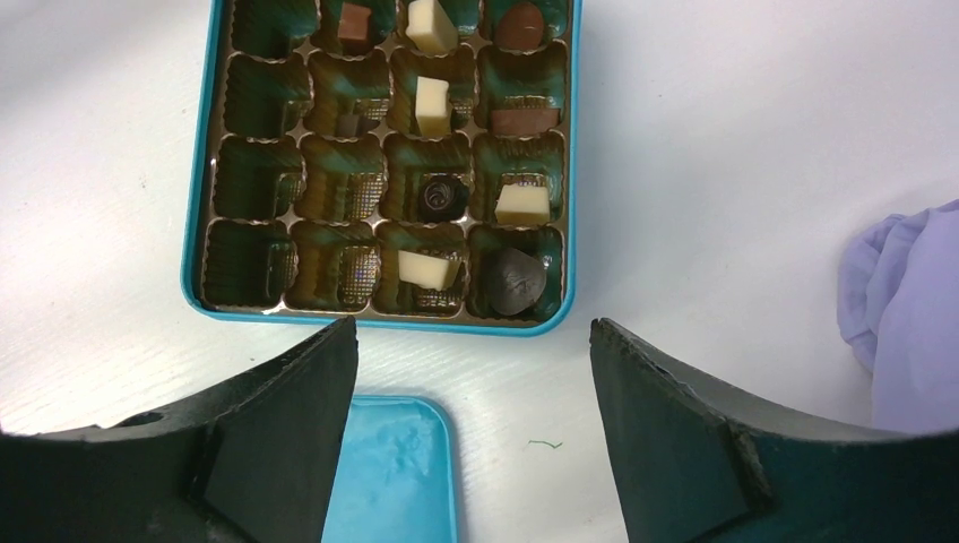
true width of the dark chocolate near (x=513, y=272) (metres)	0.031
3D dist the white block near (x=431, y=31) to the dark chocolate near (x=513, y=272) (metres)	0.127
